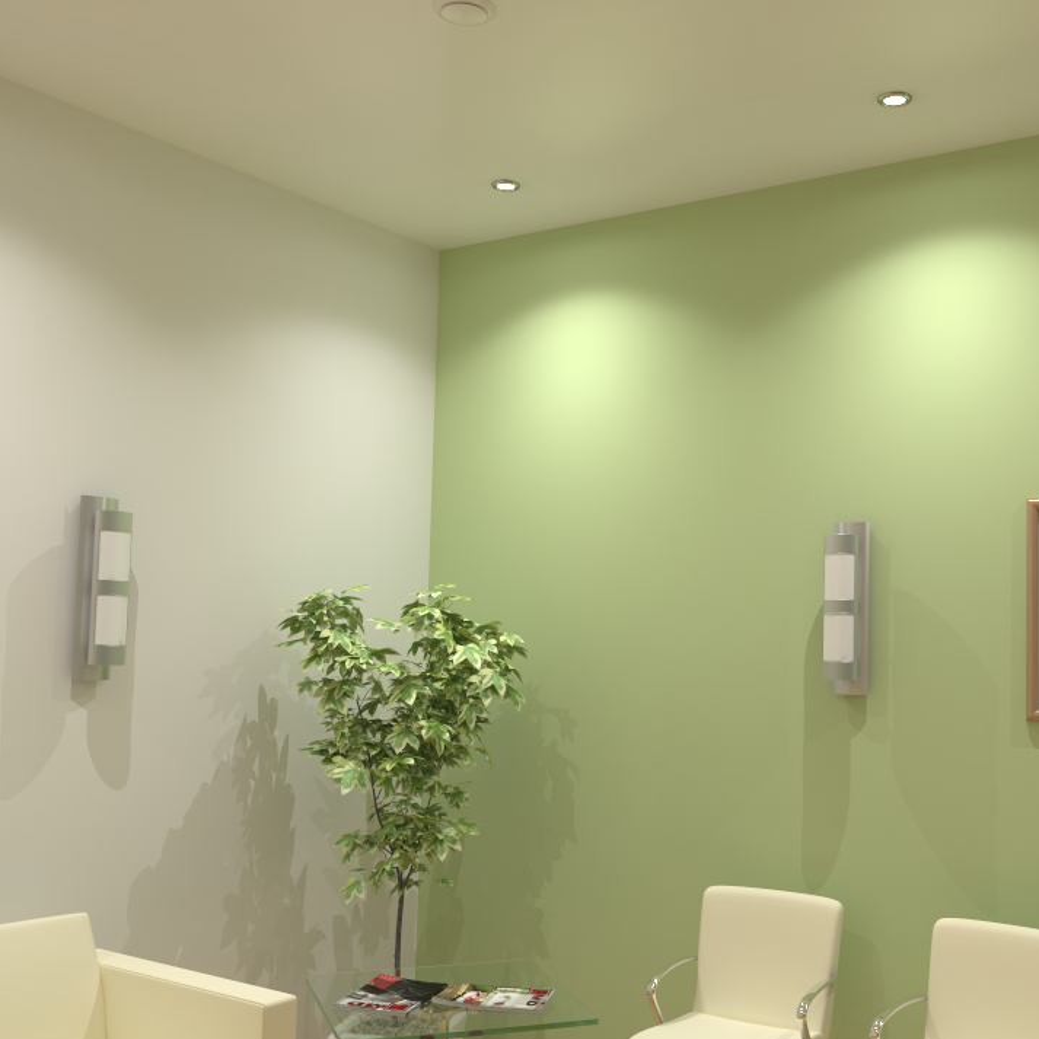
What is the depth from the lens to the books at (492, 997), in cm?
388.6
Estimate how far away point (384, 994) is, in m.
3.864
